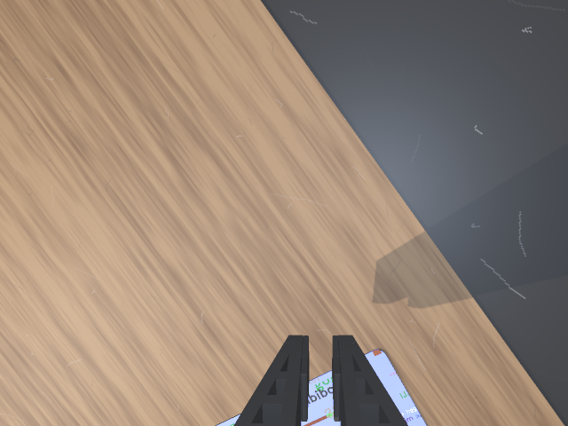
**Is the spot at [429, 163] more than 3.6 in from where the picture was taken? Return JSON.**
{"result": true}

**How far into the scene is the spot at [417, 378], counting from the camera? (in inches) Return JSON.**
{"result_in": 6.8}

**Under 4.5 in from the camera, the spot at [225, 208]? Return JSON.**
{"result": false}

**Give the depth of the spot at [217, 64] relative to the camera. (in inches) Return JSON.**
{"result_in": 6.7}

